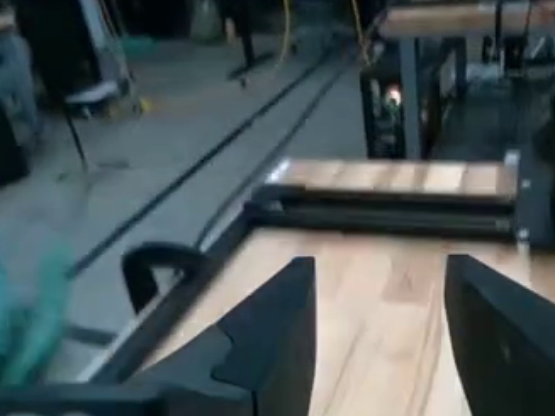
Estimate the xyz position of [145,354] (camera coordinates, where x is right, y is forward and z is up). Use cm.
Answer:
(-11.5, 50.5, -12.8)

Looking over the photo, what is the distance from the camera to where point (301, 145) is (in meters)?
2.92

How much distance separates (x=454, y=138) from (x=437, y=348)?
7.251 feet

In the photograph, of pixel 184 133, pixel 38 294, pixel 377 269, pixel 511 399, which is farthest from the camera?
pixel 184 133

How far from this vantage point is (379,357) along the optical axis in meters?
0.45

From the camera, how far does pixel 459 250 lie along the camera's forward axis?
55.6 cm

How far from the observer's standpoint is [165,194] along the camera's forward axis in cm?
270.7

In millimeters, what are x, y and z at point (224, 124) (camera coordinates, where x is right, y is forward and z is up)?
(-311, 3400, 511)

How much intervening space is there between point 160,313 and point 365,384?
0.22 metres

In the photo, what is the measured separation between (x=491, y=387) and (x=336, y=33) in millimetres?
4094

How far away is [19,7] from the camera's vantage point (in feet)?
11.69

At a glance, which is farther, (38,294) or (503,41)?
(503,41)

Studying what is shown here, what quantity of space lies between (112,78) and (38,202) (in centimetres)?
160.9

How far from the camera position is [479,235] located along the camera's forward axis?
0.56 m

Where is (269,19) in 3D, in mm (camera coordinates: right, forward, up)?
(-55, 4078, 1409)

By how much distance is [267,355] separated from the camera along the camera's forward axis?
6.8 cm

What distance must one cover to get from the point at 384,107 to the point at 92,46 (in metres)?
2.51

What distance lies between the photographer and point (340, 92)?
354.1 cm

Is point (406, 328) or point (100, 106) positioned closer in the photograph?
point (406, 328)

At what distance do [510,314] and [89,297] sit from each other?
7.010 feet

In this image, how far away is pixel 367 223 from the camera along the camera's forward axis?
0.61m

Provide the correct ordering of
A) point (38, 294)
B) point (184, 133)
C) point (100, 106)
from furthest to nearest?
point (100, 106) > point (184, 133) > point (38, 294)

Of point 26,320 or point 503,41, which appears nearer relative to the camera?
point 26,320
